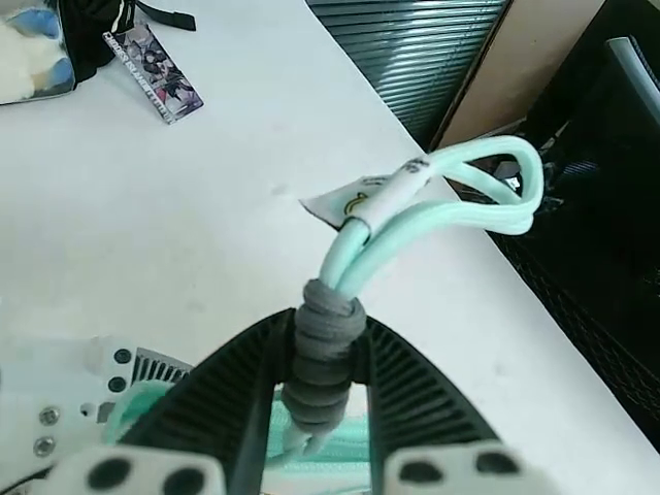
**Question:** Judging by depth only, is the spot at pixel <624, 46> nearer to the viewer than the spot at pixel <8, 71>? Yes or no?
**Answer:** No

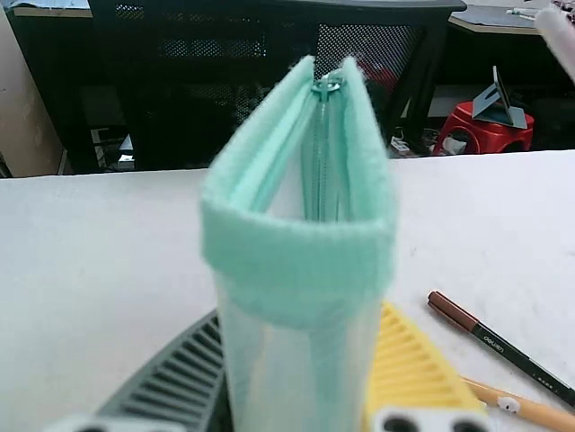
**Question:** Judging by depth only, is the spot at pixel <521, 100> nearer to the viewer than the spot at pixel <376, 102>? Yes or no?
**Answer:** No

